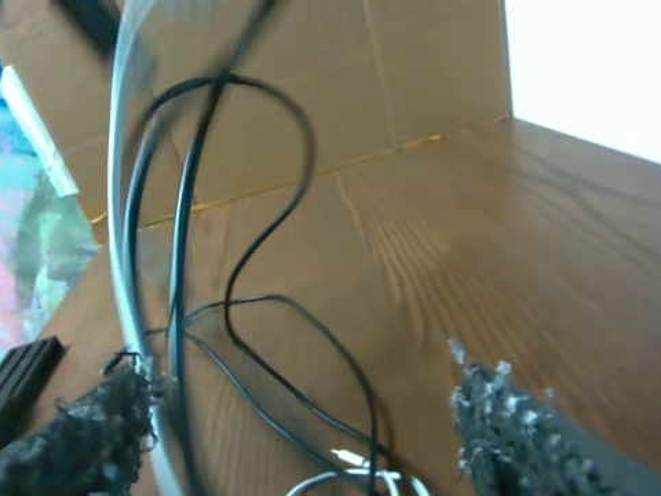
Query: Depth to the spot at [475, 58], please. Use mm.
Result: 790 mm.
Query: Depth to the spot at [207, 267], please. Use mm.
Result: 608 mm.
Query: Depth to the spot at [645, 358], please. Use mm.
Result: 316 mm.
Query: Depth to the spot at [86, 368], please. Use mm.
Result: 464 mm.
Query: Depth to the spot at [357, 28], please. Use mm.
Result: 741 mm.
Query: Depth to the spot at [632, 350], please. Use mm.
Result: 324 mm.
